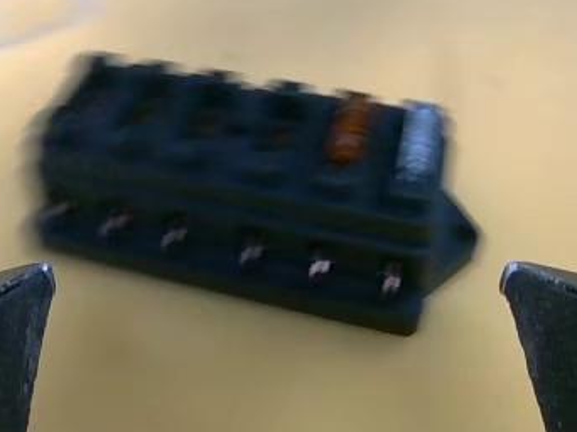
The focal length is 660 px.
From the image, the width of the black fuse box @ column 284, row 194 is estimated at 0.051 meters.
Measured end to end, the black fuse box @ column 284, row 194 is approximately 0.102 meters.
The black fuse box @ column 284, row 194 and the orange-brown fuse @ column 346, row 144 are 0.019 meters apart.
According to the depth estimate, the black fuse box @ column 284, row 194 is 0.139 meters from the camera.
